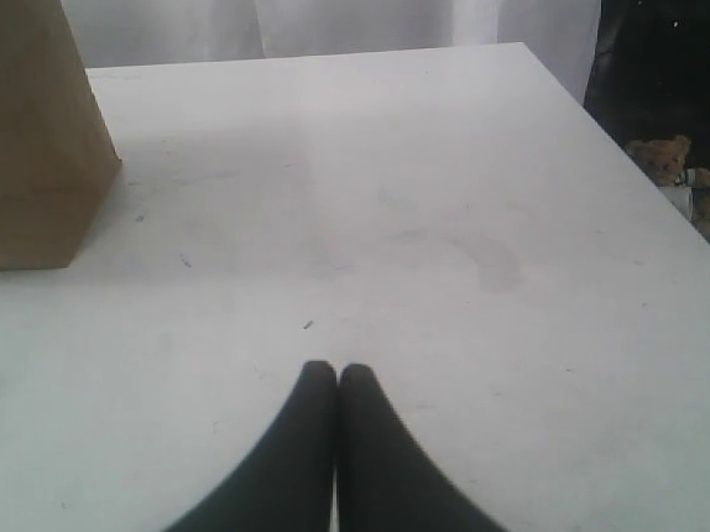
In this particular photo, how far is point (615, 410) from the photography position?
30.8cm

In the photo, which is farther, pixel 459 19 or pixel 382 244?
pixel 459 19

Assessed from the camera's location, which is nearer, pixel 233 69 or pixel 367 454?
pixel 367 454

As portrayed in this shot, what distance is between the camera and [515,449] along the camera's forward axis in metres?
0.29

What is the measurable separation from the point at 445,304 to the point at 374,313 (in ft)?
0.14

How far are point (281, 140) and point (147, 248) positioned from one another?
0.17 meters

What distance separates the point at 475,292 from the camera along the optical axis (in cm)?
37.7

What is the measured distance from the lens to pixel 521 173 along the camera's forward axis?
19.09 inches

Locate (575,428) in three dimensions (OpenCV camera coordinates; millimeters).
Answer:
(106, 78, 300)

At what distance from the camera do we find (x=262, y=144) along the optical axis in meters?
0.54

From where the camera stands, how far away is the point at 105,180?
470mm

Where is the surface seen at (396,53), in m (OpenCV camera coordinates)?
(0.048, -0.244, 0.698)

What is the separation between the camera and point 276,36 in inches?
29.59

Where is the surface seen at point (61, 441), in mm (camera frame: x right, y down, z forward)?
(-144, 86, 300)

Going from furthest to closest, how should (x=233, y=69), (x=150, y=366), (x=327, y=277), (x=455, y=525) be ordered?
(x=233, y=69)
(x=327, y=277)
(x=150, y=366)
(x=455, y=525)

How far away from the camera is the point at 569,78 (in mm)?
790

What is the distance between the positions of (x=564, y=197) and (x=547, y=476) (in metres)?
0.24

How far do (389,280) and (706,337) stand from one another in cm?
17.9

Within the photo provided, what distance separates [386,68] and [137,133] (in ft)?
0.90

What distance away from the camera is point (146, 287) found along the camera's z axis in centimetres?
38.7

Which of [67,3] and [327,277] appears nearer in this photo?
[327,277]

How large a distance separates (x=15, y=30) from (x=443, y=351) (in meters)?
0.30

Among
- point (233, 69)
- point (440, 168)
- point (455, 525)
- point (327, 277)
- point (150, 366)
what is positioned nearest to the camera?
point (455, 525)
